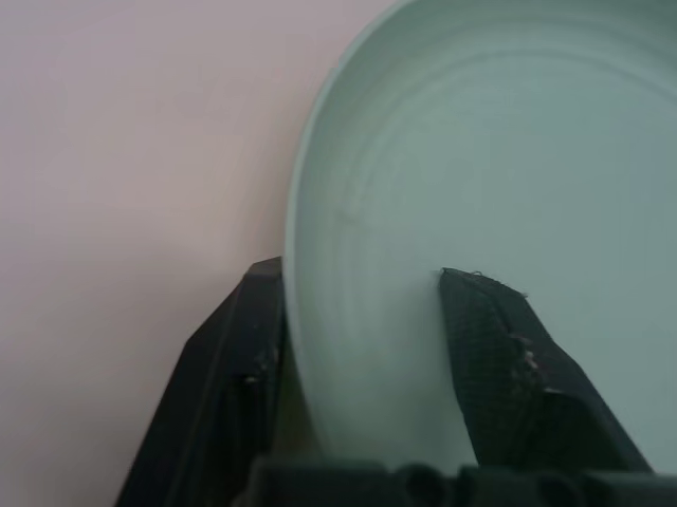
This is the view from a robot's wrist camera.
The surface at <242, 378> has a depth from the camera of 2.5 in.
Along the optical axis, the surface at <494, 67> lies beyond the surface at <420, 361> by 1.0 in.
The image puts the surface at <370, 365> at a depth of 3.9 in.
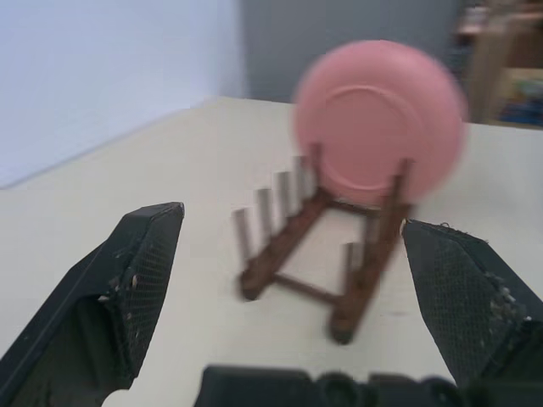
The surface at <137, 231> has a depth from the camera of 2.9 in.
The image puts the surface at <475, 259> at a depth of 2.8 in.
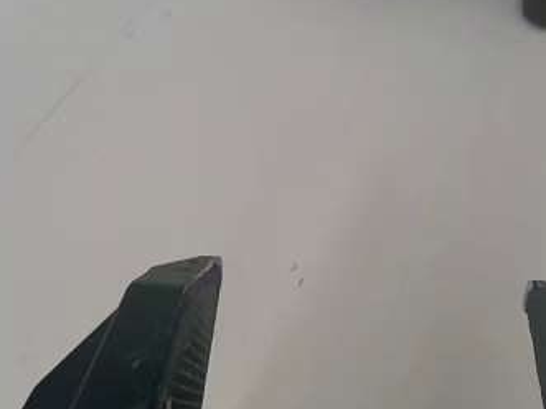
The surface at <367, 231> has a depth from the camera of 8.7 in.
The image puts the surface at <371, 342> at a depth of 7.5 in.
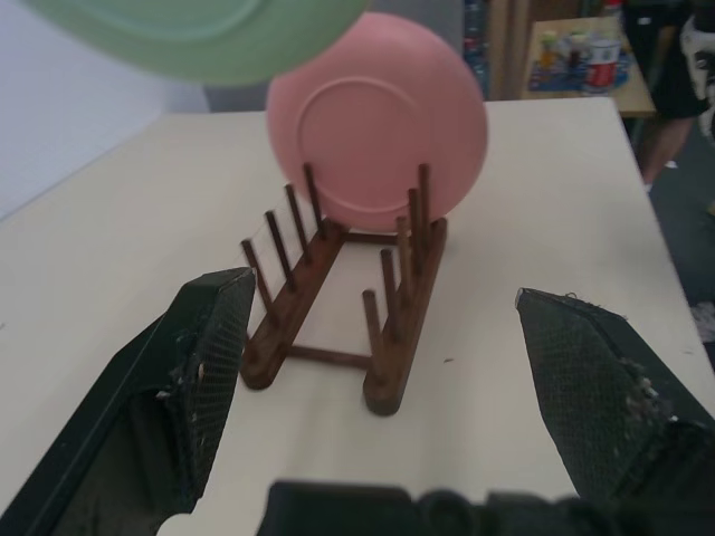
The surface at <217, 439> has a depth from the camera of 3.1 in.
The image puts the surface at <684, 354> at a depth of 10.6 in.
